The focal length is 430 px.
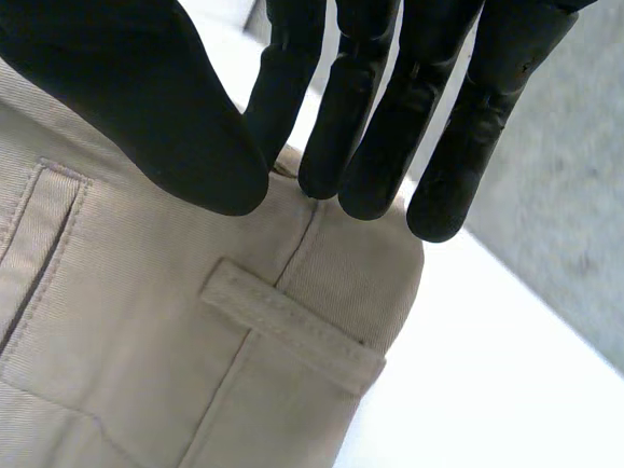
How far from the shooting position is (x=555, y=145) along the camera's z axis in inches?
22.45

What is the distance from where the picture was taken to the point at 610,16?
20.38 inches

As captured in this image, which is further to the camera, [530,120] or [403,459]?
[530,120]

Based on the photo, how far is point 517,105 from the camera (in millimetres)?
594

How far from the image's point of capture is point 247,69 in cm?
71.8

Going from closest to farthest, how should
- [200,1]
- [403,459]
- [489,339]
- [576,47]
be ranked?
1. [403,459]
2. [489,339]
3. [576,47]
4. [200,1]

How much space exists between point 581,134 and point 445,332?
0.329 metres

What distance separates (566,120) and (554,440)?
39.1 cm

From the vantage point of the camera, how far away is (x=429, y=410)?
0.392m

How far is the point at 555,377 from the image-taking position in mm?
480

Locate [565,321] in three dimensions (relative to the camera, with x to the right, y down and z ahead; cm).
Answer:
(34.5, 12.0, 58.2)

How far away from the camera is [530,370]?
0.470 meters

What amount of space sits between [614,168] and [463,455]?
1.314 ft

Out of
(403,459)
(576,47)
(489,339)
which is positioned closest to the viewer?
(403,459)

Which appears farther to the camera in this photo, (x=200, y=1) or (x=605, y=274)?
(x=200, y=1)

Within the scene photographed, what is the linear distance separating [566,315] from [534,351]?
12.3cm

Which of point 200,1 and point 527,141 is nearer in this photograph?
point 527,141

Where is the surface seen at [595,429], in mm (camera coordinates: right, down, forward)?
(297, 205, 449)

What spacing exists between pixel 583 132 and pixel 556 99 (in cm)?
5.5

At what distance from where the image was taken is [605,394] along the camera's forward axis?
50.0 centimetres

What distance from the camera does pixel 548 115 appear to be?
0.572m

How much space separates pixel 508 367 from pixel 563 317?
187 mm

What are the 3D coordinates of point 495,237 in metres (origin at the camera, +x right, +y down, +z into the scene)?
(0.271, 0.006, 0.633)
